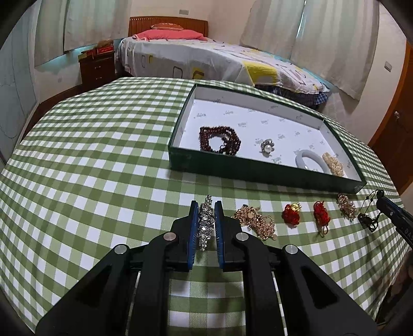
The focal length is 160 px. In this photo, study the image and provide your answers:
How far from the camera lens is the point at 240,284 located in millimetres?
105

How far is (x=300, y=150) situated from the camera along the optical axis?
0.814ft

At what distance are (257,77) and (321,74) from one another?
129.1cm

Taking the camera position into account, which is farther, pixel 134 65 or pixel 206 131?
pixel 134 65

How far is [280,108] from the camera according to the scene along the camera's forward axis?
316 millimetres

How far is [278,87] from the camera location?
61.8cm

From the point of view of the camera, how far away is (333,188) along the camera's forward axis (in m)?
0.185

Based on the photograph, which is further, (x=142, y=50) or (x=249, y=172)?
(x=142, y=50)

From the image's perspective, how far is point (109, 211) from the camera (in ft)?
0.432

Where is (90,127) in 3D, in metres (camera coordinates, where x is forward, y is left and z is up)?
(0.212, 0.197, 0.066)

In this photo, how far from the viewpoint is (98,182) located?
14.9 cm

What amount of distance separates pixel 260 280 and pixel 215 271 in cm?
7.7

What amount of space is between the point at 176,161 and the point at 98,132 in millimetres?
156

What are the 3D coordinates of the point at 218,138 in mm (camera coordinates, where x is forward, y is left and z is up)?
(229, -18, 41)

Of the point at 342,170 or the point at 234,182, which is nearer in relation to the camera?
the point at 234,182

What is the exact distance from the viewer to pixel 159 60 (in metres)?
0.826

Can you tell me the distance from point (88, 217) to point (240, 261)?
5.70 inches
